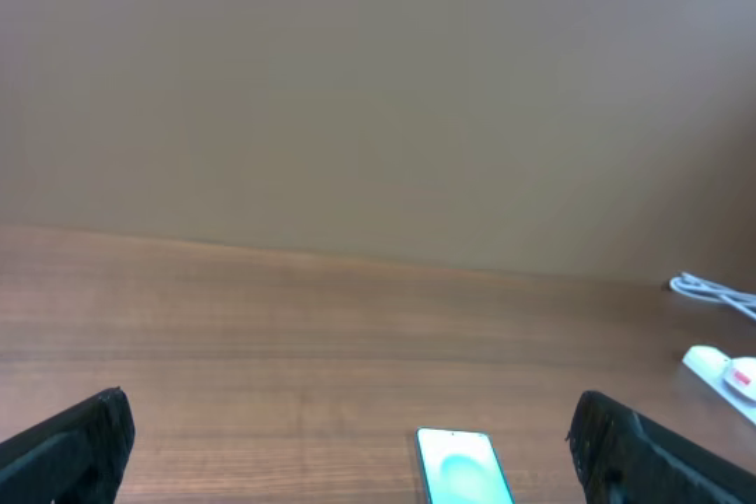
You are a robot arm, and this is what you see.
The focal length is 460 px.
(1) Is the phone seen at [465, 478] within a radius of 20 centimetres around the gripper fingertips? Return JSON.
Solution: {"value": false}
